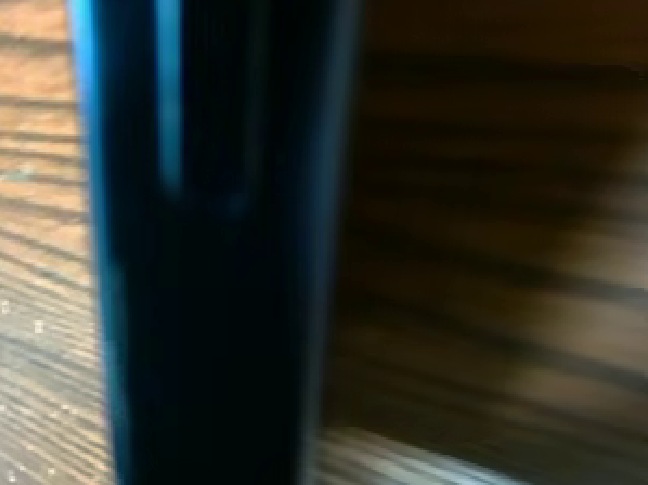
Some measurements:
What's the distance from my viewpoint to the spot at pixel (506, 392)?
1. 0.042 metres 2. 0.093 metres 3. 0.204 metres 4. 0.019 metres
2.
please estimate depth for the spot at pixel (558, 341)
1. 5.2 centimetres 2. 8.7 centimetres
2.
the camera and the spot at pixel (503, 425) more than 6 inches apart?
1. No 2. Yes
1.
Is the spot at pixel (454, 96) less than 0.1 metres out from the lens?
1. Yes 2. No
1.
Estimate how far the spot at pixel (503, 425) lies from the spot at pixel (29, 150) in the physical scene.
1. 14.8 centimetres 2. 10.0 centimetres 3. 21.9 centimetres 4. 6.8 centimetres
2.
